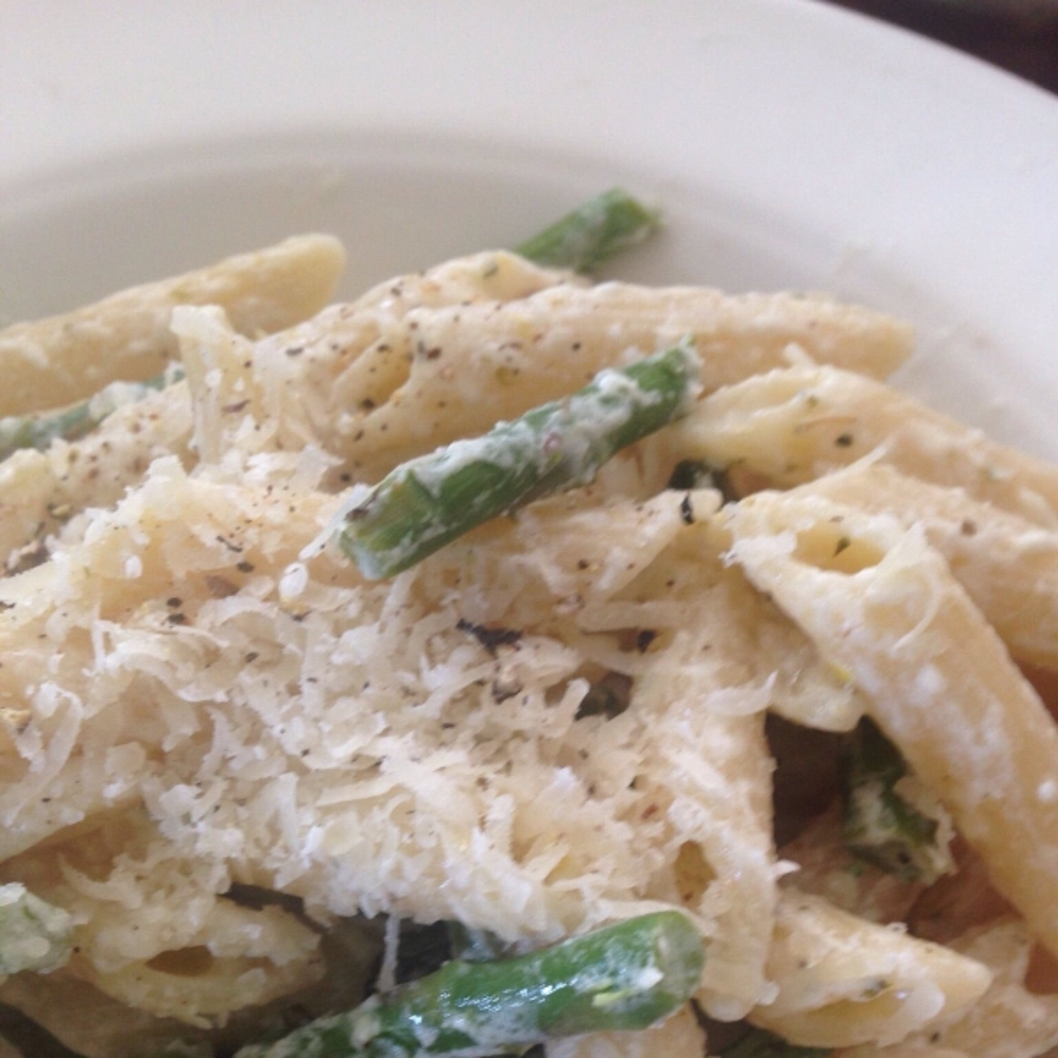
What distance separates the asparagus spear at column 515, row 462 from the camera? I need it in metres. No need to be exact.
0.14 m
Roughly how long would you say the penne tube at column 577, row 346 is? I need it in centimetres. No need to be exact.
5 cm
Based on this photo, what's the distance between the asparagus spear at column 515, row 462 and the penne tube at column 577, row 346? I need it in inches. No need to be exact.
1 in
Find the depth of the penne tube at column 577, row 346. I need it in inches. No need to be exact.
6 in
